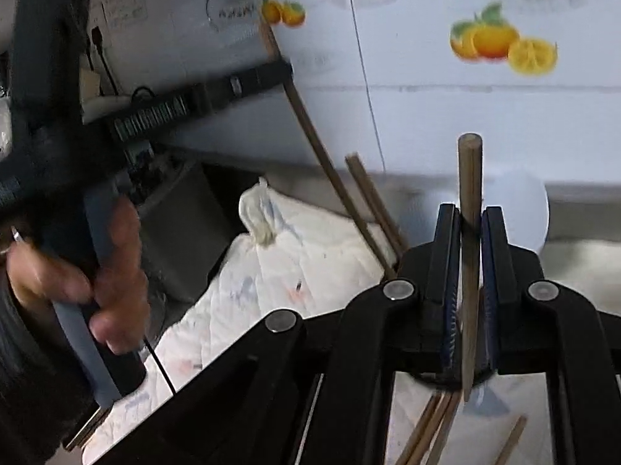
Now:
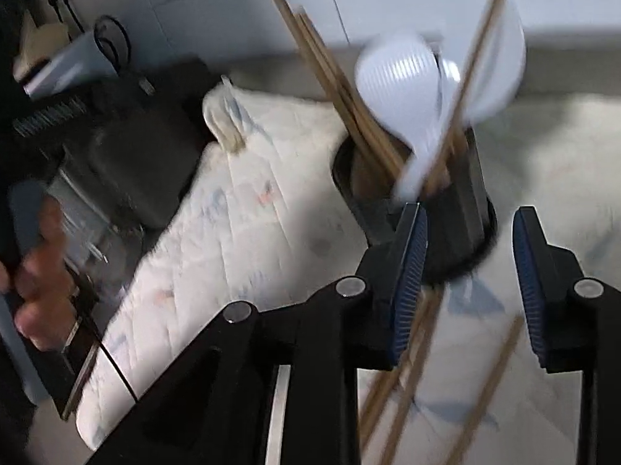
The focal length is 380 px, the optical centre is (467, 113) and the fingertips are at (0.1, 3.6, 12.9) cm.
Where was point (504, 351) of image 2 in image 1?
[507, 444]
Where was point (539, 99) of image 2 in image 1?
[552, 242]
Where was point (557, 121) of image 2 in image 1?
[566, 259]
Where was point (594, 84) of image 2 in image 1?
[599, 232]
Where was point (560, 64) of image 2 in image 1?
[571, 215]
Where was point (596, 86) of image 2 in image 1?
[600, 233]
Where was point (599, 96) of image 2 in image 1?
[602, 241]
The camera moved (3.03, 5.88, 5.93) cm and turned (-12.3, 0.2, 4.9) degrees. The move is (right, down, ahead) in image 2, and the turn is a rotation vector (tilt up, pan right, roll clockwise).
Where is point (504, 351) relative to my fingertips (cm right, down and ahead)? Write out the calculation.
Same point in image 1: (507, 444)
Lens distortion: too large to triangulate
Depth ≈ 23.0 cm
Right of the camera ≈ 2.6 cm
Down from the camera ≈ 16.9 cm
From the fingertips = (right, down, depth) − fingertips = (2.6, 16.9, 23.0) − (0.1, 3.6, 12.9) = (2.5, 13.3, 10.1) cm
If I closed now, would that point be between the fingertips? no
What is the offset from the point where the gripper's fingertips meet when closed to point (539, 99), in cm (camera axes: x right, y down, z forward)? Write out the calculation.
Same point in image 1: (552, 242)
Lens distortion: too large to triangulate
Depth ≈ 35.9 cm
Right of the camera = (x − centre x) × depth ÷ focal length = (539 − 467) × 35.9 ÷ 380 = 6.8 cm
Down from the camera = (y − centre y) × depth ÷ focal length = (99 − 113) × 35.9 ÷ 380 = -1.3 cm
From the fingertips = (right, down, depth) − fingertips = (6.8, -1.3, 35.9) − (0.1, 3.6, 12.9) = (6.7, -4.9, 23.0) cm
If I closed now, would that point be between the fingertips? no
